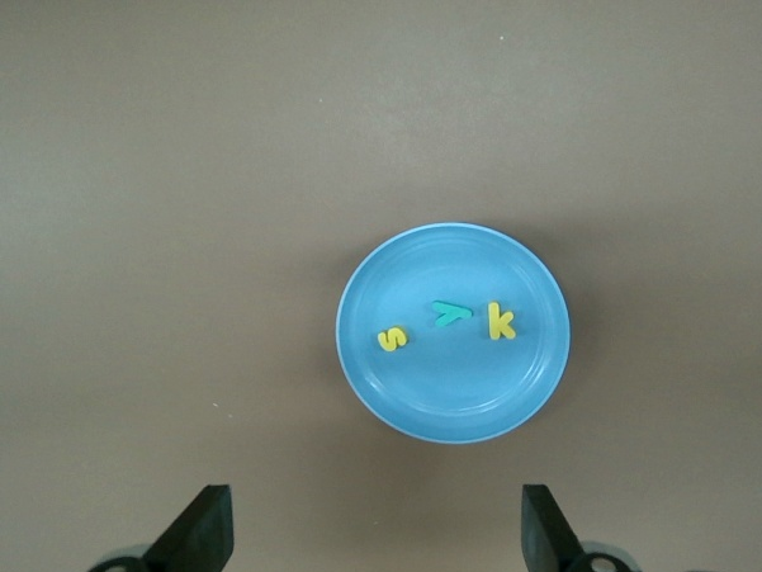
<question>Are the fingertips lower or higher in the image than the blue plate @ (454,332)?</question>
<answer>lower</answer>
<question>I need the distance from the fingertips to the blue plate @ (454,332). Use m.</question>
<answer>0.276</answer>
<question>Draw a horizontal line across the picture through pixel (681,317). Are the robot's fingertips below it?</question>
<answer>yes</answer>
